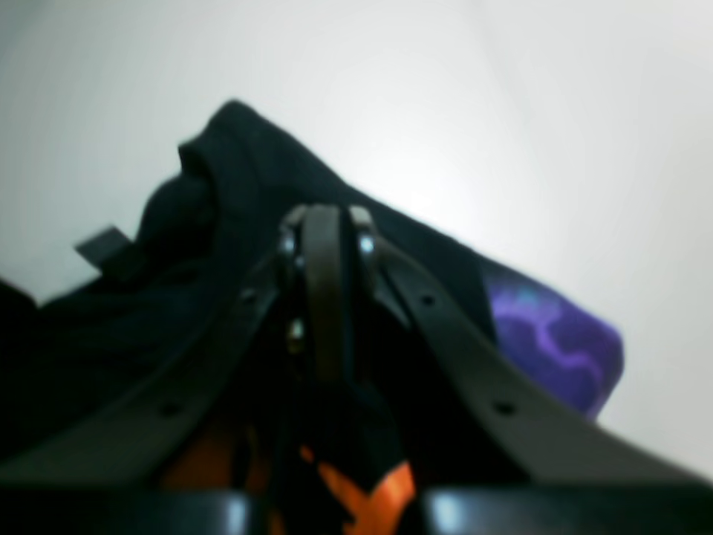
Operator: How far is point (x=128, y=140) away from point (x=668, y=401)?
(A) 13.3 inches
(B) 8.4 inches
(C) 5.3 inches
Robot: (A)
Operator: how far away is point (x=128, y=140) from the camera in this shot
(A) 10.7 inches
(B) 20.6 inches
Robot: (A)
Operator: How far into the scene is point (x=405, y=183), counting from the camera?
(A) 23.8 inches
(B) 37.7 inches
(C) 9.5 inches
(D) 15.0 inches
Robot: (C)
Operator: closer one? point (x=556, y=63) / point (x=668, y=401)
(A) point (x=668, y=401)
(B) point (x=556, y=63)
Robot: (A)
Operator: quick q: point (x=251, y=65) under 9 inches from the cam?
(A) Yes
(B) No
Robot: (B)
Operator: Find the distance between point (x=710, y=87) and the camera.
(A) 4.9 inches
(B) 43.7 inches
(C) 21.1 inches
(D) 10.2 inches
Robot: (D)
